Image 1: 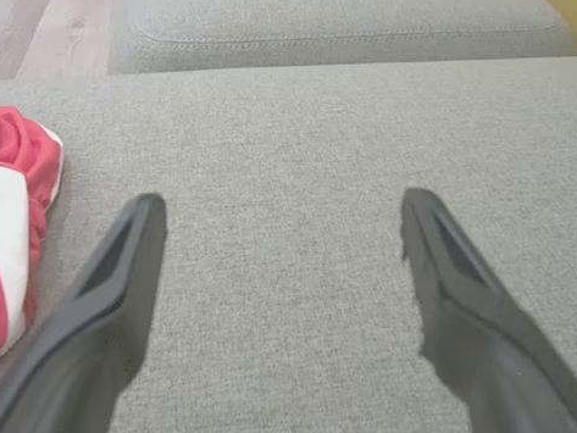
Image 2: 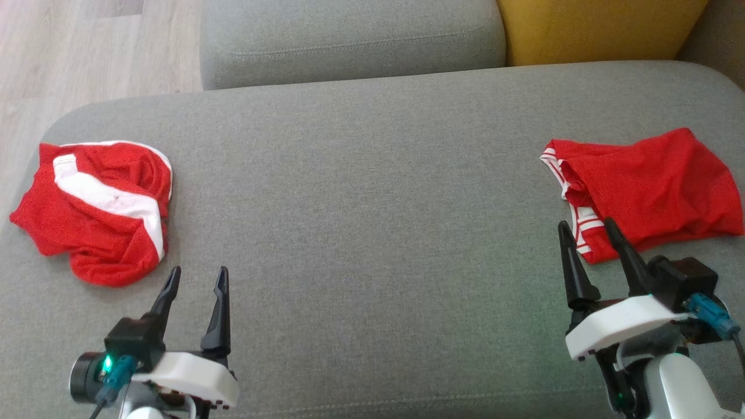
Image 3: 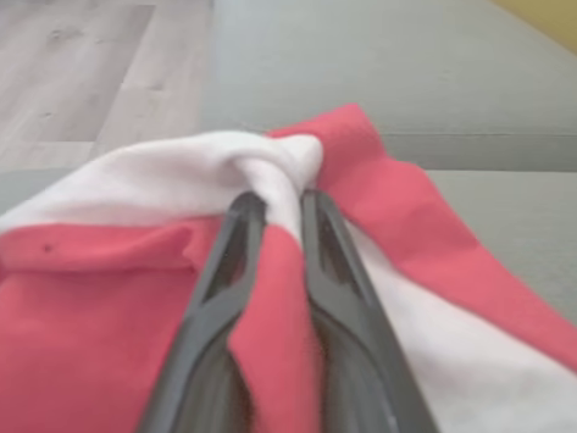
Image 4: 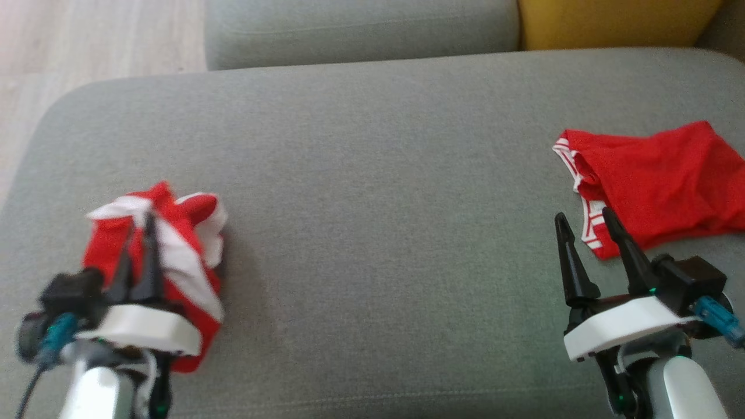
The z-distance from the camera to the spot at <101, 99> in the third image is 60.1 inches.
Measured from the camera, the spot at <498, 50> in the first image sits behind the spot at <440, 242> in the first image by 23.4 inches.
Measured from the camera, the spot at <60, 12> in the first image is 62.6 inches away.
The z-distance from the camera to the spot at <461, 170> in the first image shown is 13.7 inches.
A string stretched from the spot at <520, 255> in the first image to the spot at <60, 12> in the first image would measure 63.1 inches.
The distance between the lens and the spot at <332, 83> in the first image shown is 17.9 inches.
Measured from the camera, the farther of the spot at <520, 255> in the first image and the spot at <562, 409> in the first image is the spot at <520, 255> in the first image.
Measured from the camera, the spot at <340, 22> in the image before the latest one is 34.7 inches away.
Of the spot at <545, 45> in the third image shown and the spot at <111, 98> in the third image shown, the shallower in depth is the spot at <545, 45> in the third image shown.
